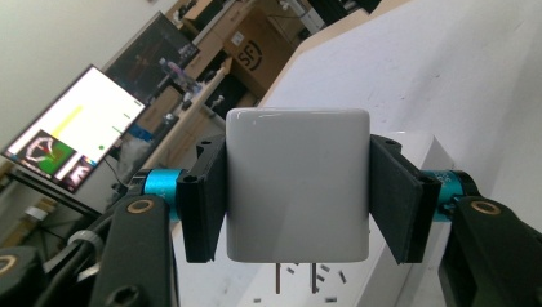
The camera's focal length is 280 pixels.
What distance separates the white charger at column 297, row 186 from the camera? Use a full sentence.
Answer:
The photo places the white charger at column 297, row 186 at a depth of 0.08 m.
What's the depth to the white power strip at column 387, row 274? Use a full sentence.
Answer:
Relative to the camera, the white power strip at column 387, row 274 sits at a depth of 0.15 m.
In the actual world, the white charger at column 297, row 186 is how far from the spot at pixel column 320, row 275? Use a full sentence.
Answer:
Going straight from the white charger at column 297, row 186 to the spot at pixel column 320, row 275 covers 0.11 m.
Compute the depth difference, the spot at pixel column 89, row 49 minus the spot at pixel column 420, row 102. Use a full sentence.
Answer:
In this image, the spot at pixel column 89, row 49 is behind the spot at pixel column 420, row 102 by roughly 2.04 m.
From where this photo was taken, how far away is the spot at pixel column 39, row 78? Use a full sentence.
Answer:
From the lens, the spot at pixel column 39, row 78 is about 2.13 m away.
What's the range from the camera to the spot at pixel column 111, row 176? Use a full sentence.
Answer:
Seen from the camera, the spot at pixel column 111, row 176 lies at a depth of 2.73 m.
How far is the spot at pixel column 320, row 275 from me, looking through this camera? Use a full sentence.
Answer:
The distance between the camera and the spot at pixel column 320, row 275 comes out to 0.17 m.
